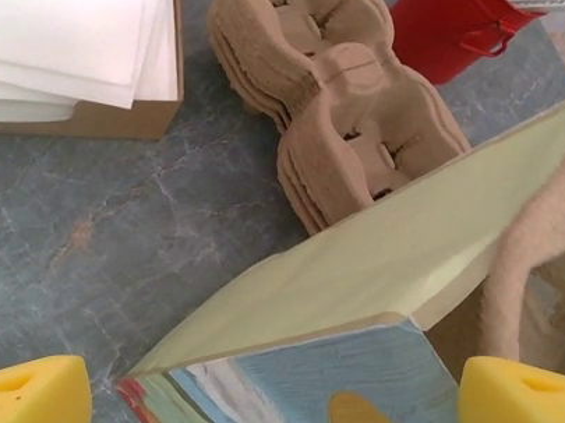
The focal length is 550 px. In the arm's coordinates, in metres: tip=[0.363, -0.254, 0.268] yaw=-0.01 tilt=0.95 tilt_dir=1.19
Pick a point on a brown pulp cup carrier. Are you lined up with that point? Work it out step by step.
Brown pulp cup carrier: pixel (299, 20)
Where the gripper would land if it went straight down: (77, 409)
Error right in the image ~ 0.112 m
Error up in the image ~ 0.256 m
Image right, in the arm's axes = (cos(yaw), sin(yaw)) = (cos(-0.01), sin(-0.01)) = (1.000, -0.010)
Image up, in the arm's axes = (-sin(yaw), cos(yaw)) = (0.010, 1.000)
Move = error right * image right + error up * image up = 0.112 * (1.000, -0.010) + 0.256 * (0.010, 1.000) = (0.115, 0.255) m
Target = tip + move = (0.363, -0.254) + (0.115, 0.255) = (0.478, 0.001) m
Length of the move = sqrt(0.115**2 + 0.255**2) = 0.280 m
Lined up (within 0.02 m)? 0.280 >= 0.02, so no
